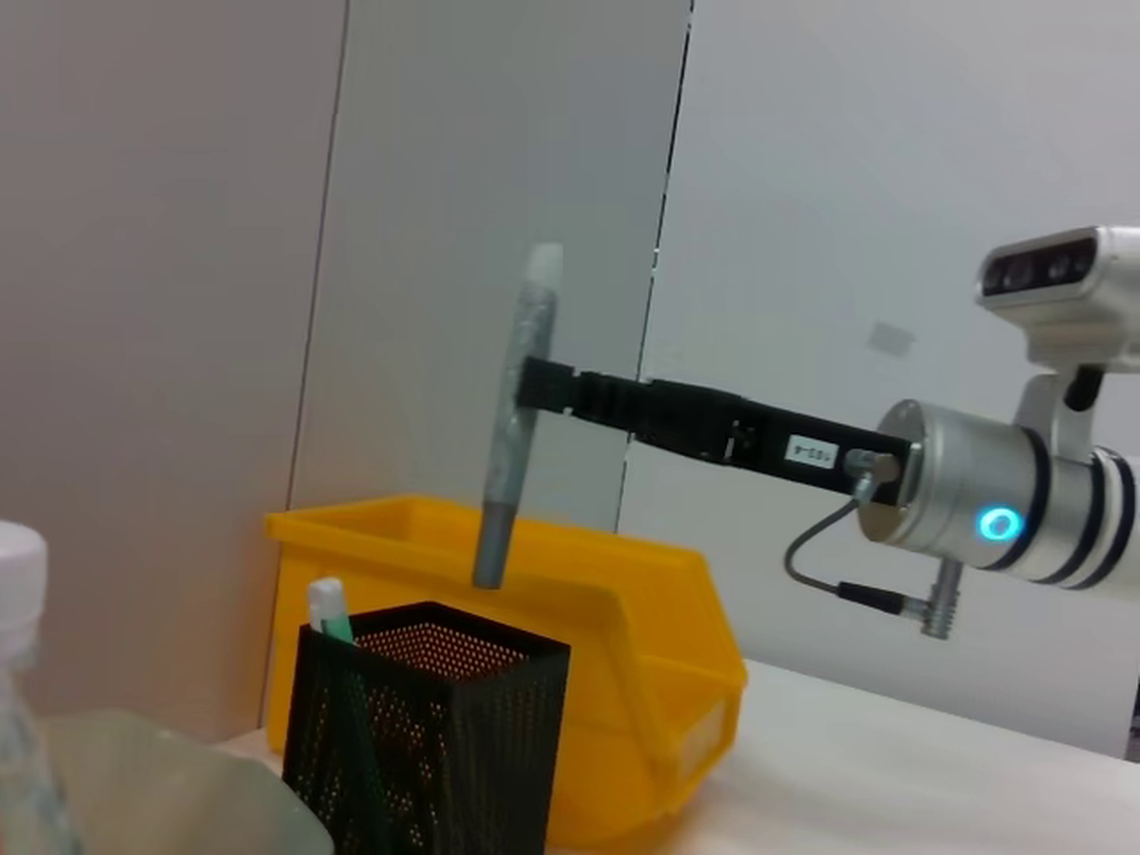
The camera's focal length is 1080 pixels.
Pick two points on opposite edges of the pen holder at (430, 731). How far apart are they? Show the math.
Real size ≈ 9.8 cm
Edge pixels: (289, 709), (558, 745)
Size in the image = √((558 − 289)² + (745 − 709)²) = 271 px
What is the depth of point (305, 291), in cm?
55.3
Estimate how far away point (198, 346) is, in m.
0.499
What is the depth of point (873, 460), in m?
0.396
